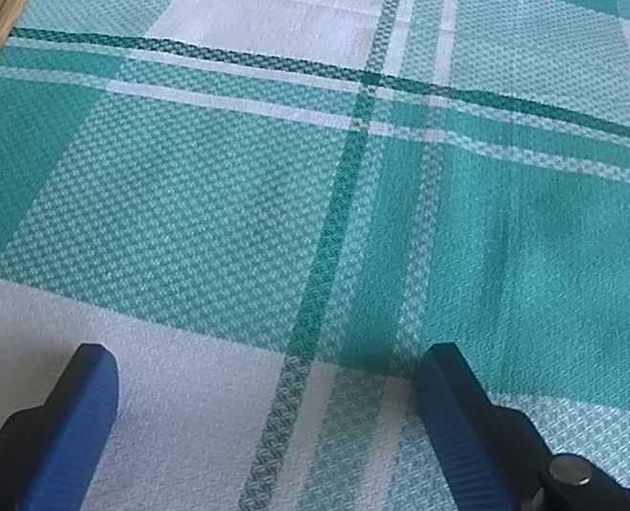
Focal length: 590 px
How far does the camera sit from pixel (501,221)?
About 151 millimetres

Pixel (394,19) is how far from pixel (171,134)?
About 94 millimetres

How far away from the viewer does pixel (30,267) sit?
About 135 millimetres

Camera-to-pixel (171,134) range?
About 163 millimetres

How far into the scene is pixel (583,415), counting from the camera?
About 121 millimetres

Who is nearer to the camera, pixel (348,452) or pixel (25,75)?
Pixel (348,452)

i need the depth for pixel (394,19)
About 200 millimetres

